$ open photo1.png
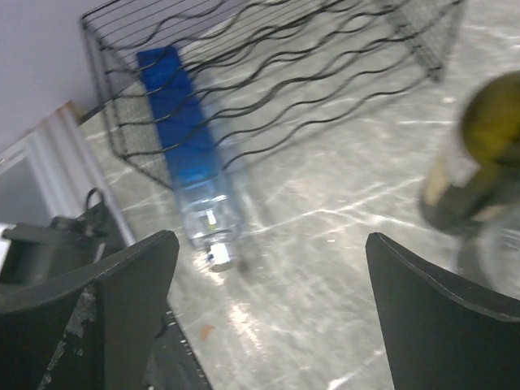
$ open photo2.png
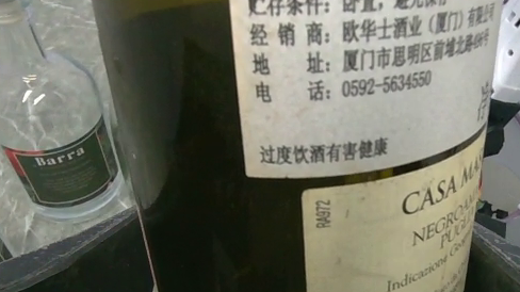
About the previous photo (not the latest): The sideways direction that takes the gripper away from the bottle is left.
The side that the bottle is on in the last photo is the left.
